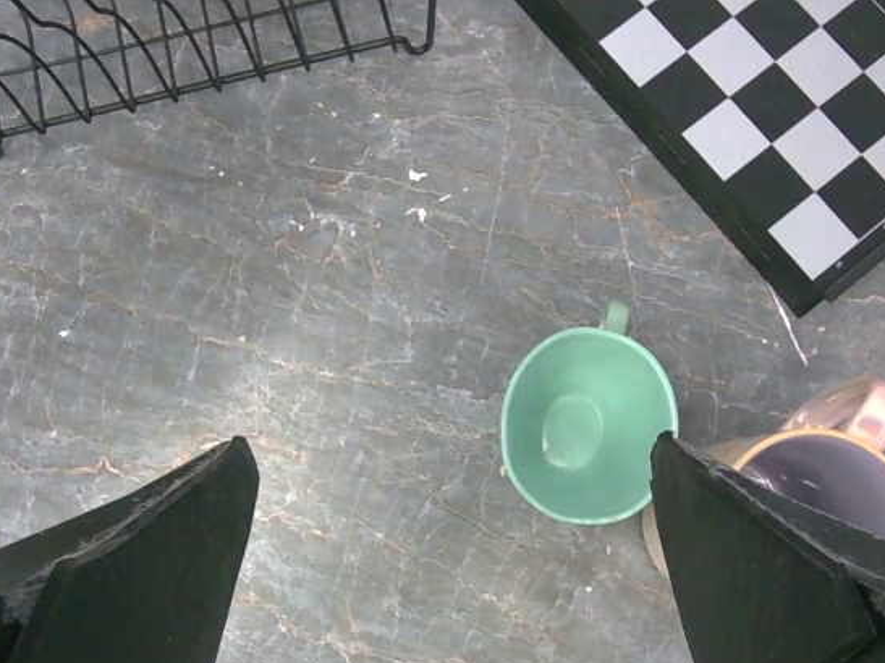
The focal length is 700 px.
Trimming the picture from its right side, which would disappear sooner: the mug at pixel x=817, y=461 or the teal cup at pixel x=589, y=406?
The mug.
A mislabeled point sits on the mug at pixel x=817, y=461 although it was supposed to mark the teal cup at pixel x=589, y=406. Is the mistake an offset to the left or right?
Right.
